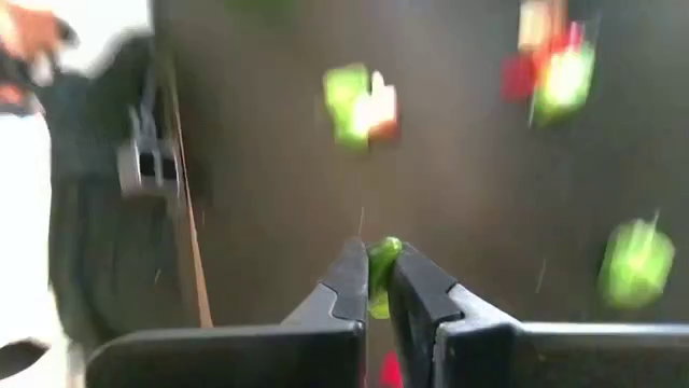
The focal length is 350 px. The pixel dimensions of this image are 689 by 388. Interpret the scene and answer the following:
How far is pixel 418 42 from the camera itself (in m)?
0.296

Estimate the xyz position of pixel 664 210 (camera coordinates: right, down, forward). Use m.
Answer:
(0.201, 0.010, 0.223)

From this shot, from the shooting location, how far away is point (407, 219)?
0.281 meters

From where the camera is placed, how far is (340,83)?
0.316 m

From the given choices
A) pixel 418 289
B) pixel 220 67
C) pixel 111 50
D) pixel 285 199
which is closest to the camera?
pixel 418 289

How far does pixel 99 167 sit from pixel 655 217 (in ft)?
1.796

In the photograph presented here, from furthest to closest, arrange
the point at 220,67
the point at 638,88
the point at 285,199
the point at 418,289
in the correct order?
1. the point at 220,67
2. the point at 285,199
3. the point at 638,88
4. the point at 418,289

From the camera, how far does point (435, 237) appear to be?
0.271 m

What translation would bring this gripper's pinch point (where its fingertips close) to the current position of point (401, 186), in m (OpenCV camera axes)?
(0.029, -0.025, 0.177)

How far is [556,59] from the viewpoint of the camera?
10.13 inches

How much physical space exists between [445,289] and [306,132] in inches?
10.70

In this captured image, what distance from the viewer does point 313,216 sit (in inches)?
12.23

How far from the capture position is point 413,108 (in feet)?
0.954

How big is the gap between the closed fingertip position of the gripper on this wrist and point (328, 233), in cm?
19.7

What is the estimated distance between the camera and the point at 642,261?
209 millimetres

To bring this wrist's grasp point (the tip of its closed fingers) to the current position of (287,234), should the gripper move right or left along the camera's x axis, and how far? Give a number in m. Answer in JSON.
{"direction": "left", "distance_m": 0.070}

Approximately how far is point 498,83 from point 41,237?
1.906 feet

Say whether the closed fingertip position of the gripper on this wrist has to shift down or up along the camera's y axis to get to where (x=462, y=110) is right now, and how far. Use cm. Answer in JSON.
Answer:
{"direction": "up", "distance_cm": 8.6}

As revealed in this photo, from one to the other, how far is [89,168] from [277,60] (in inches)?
11.20

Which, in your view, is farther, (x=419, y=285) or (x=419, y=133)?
(x=419, y=133)

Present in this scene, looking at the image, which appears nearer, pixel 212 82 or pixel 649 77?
pixel 649 77

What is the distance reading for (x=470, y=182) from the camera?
0.267 metres

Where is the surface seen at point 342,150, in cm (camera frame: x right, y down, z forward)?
(-0.9, -4.0, 30.9)

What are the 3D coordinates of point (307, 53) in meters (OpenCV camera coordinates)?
(-0.044, -0.136, 0.333)

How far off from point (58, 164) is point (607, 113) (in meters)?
0.606

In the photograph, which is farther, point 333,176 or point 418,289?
point 333,176

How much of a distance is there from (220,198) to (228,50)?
0.159 meters
